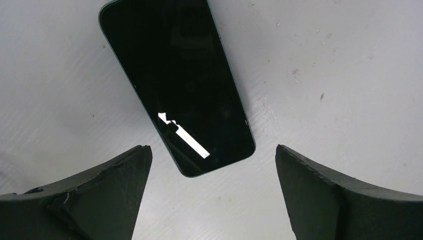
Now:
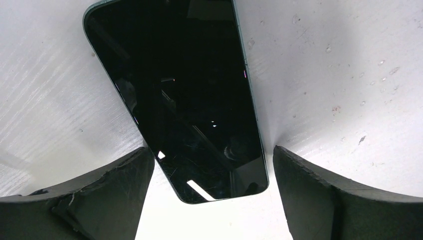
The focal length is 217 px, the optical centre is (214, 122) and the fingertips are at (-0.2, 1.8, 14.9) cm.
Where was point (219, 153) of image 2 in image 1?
[211, 120]
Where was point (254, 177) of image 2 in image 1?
[242, 140]
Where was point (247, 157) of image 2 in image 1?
[233, 120]
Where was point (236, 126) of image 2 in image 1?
[220, 92]
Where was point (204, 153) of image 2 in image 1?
[198, 121]
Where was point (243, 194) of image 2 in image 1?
[235, 160]
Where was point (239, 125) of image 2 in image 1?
[223, 91]
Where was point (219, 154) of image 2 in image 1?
[210, 121]
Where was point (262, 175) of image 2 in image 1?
[248, 136]
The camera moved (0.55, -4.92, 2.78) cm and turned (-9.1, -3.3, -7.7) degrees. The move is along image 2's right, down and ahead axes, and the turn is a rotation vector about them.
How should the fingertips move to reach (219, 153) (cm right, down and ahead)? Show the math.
Same point in image 1: (211, 120)
Lens distortion: small
Corrected for the turn = (211, 120) rotated by (9.1, 3.3, 7.7) degrees = (226, 86)
Shift in y = 86 − 153 = -67 px
Pixels from centre = 86 − 122 = -36 px
Depth = (focal length × move down − pixels from centre × move ahead) ÷ shift = (217 × (-4.92) − (-36) × 2.78) ÷ (-67) = (-1067.64 − (-100.08)) ÷ (-67) = -967.56 ÷ (-67) = 14.4 cm
Right of the camera = (x − centre x) × depth ÷ focal length = (219 − 214) × 14.4 ÷ 217 = 0.3 cm
Down from the camera = (y − centre y) × depth ÷ focal length = (153 − 122) × 14.4 ÷ 217 = 2.1 cm
From the fingertips = (right, down, depth) − fingertips = (0.3, 2.1, 14.4) − (-0.2, 1.8, 14.9) = (0.5, 0.3, -0.5) cm
Between the fingers? yes
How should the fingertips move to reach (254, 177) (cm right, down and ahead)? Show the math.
Same point in image 1: (242, 140)
Lens distortion: small
Corrected for the turn = (242, 140) rotated by (9.1, 3.3, 7.7) degrees = (254, 110)
Shift in y = 110 − 177 = -67 px
Pixels from centre = 110 − 122 = -12 px
Depth = (focal length × move down − pixels from centre × move ahead) ÷ shift = (217 × (-4.92) − (-12) × 2.78) ÷ (-67) = (-1067.64 − (-33.36)) ÷ (-67) = -1034.28 ÷ (-67) = 15.4 cm
Right of the camera = (x − centre x) × depth ÷ focal length = (254 − 214) × 15.4 ÷ 217 = 2.8 cm
Down from the camera = (y − centre y) × depth ÷ focal length = (177 − 122) × 15.4 ÷ 217 = 3.9 cm
From the fingertips = (right, down, depth) − fingertips = (2.8, 3.9, 15.4) − (-0.2, 1.8, 14.9) = (3.0, 2.1, 0.5) cm
Between the fingers? no
